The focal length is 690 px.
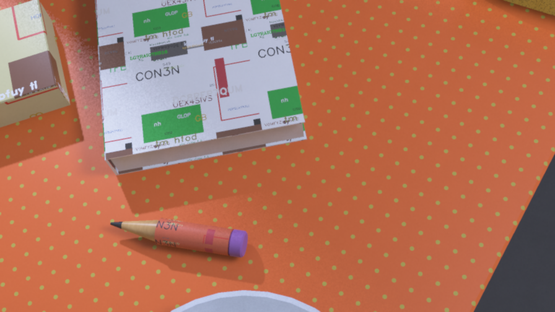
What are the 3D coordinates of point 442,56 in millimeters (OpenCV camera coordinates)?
(114, -69, 479)

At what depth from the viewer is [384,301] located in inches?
16.15

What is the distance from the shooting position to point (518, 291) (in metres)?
1.07

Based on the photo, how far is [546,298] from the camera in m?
1.06

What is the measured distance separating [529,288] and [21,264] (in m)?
0.84

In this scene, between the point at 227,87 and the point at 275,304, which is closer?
the point at 275,304

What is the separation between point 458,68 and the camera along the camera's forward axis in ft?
1.55

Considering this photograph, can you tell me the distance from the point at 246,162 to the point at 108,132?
0.299ft

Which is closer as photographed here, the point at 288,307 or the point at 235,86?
the point at 288,307

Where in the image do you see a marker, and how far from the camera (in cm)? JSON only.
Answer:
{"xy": [189, 236], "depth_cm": 42.1}

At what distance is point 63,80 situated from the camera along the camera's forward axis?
492 millimetres

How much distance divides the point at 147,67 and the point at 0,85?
0.328 ft

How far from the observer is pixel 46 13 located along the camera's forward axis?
508 millimetres

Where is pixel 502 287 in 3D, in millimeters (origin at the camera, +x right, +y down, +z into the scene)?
(348, 203, 1072)

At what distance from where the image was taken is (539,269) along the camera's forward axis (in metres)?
1.08

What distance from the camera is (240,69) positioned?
45.9 cm

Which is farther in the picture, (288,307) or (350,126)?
(350,126)

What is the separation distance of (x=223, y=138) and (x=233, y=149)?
0.02 m
